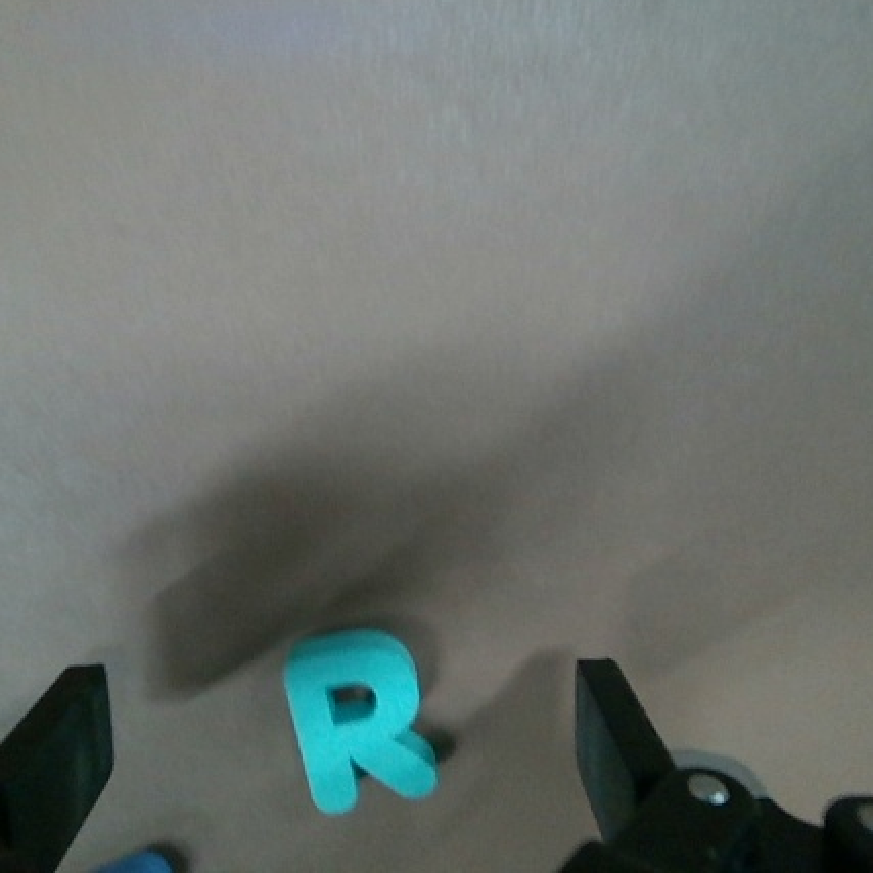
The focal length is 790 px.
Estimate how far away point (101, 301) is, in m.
0.151
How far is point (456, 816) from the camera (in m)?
0.168
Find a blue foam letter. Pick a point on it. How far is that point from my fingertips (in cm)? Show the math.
Where the fingertips would meet: pixel (344, 673), depth ≈ 16.4 cm
Blue foam letter: pixel (344, 734), depth ≈ 16.0 cm
Forward = object depth − fingertip depth = 16.0 − 16.4 = -0.4 cm
Right of the fingertips ≈ 0.0 cm
Down from the fingertips ≈ 1.1 cm
Total distance = √(forward² + right² + down²) = √((-0.4)² + 0.0² + 1.1²) = 1.2 cm
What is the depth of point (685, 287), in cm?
15.2
